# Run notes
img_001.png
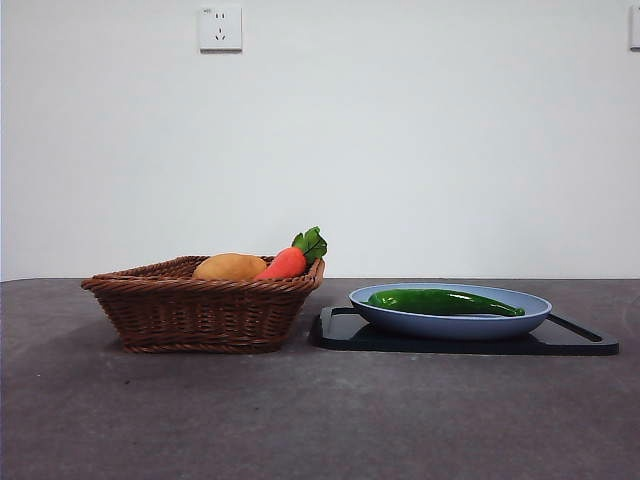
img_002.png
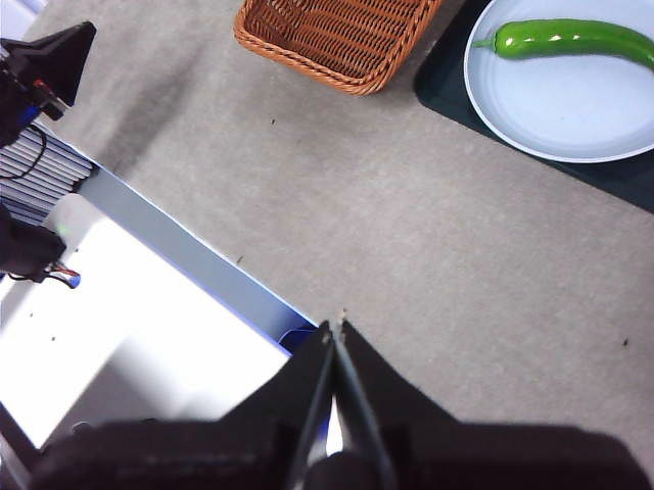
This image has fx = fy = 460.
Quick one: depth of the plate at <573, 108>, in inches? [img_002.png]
The distance from the camera to the plate at <573, 108> is 15.8 inches.
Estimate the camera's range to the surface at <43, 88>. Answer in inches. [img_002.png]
Measured from the camera, the surface at <43, 88> is 17.0 inches away.
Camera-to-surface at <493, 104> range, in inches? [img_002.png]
The camera's distance to the surface at <493, 104> comes out to 16.6 inches.
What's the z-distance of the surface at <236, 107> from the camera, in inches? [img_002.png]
The surface at <236, 107> lies at roughly 21.2 inches from the camera.
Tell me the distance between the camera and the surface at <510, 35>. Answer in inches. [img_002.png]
The estimated depth of the surface at <510, 35> from the camera is 16.1 inches.
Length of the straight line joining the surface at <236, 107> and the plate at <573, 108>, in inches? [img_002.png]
The 3D distance between the surface at <236, 107> and the plate at <573, 108> comes to 13.9 inches.
